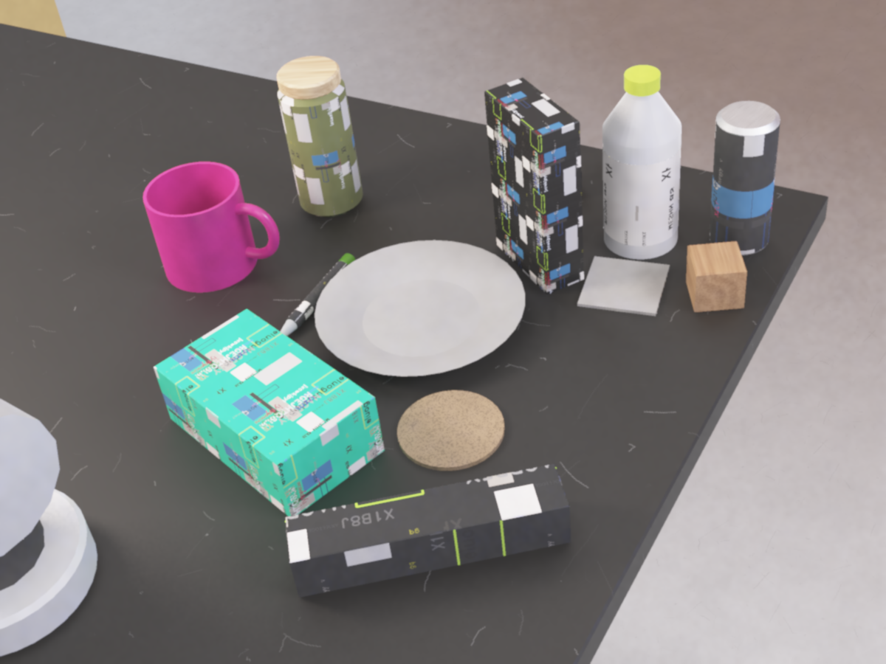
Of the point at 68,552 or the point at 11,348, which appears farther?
the point at 11,348

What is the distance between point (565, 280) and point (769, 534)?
2.318 ft

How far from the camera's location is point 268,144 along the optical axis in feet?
4.395

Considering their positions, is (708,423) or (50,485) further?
(708,423)

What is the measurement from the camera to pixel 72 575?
0.870 meters

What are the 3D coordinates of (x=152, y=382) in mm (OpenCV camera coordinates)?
(-250, 44, 1064)

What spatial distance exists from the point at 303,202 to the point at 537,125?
0.307 m

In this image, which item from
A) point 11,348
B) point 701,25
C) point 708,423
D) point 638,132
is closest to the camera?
point 708,423

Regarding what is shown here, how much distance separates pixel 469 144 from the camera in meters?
1.302

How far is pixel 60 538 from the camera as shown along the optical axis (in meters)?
0.891

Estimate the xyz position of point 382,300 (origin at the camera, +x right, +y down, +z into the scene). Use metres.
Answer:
(-0.054, -0.028, 1.112)

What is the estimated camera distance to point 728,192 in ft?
3.524

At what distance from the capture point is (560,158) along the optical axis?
101.9 centimetres

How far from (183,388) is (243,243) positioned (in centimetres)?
22.3

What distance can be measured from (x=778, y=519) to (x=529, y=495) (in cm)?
89.1

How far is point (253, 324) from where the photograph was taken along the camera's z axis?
39.95 inches

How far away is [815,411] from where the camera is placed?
1.806m
